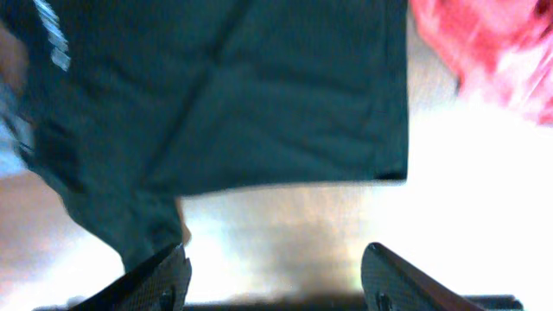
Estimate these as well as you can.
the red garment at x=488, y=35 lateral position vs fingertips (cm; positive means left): -19
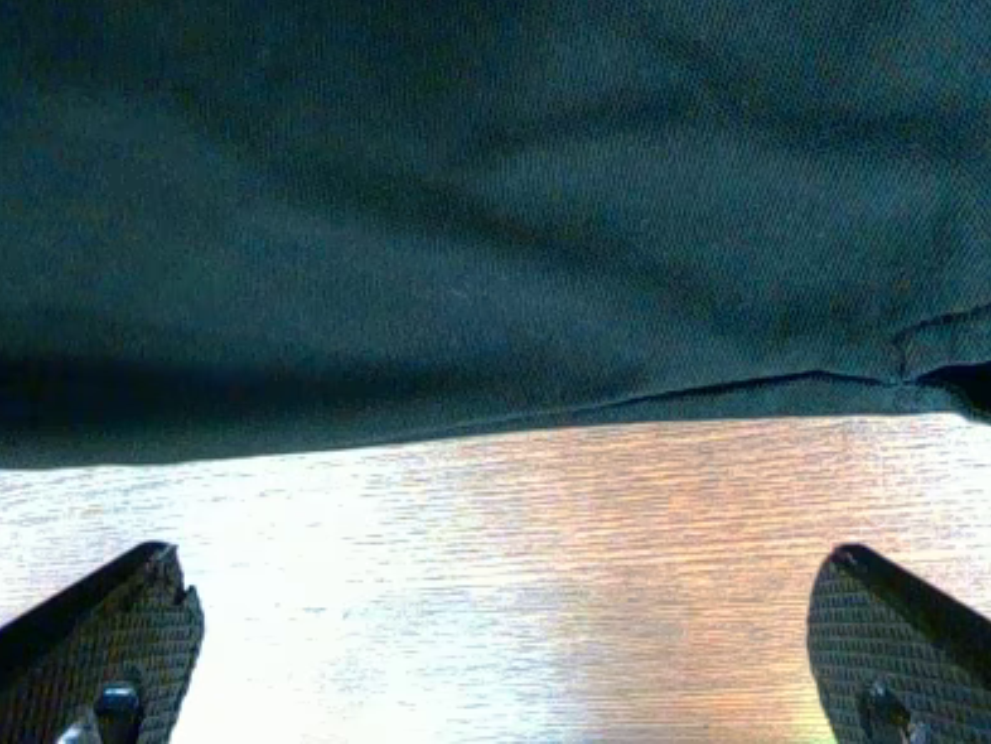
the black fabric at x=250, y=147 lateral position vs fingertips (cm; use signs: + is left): +5
